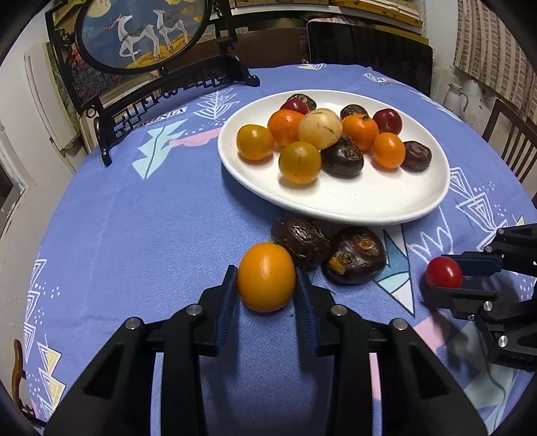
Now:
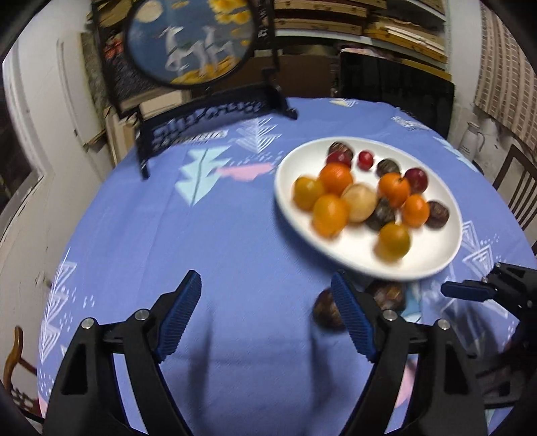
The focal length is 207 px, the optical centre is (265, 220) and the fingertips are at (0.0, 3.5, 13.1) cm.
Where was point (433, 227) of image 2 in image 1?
[414, 170]
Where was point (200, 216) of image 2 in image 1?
[151, 187]
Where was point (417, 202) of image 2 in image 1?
[388, 140]
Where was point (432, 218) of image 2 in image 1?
[411, 159]
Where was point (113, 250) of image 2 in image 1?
[74, 238]
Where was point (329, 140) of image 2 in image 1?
[287, 93]
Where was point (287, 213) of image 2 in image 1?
[231, 166]
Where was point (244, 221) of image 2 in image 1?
[191, 184]
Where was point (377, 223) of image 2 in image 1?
[341, 166]
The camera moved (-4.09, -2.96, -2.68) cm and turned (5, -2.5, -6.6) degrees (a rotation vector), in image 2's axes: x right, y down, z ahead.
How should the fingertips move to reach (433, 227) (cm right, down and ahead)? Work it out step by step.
In image 1: (414, 170)
Lens distortion: too large to triangulate
Depth ≈ 20.1 cm
Right of the camera ≈ 21.6 cm
Down from the camera ≈ 1.0 cm
Offset = (right, down, depth) - fingertips = (21.6, 1.0, 20.1) - (0.0, 3.5, 13.1) = (21.6, -2.5, 7.0) cm
Is that point where the fingertips would close? no
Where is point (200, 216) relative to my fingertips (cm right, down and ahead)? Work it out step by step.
In image 1: (151, 187)
Lens distortion: too large to triangulate
Depth ≈ 25.7 cm
Right of the camera ≈ -8.5 cm
Down from the camera ≈ -0.6 cm
Offset = (right, down, depth) - fingertips = (-8.5, -0.6, 25.7) - (0.0, 3.5, 13.1) = (-8.5, -4.1, 12.6) cm
Is that point where the fingertips would close? no
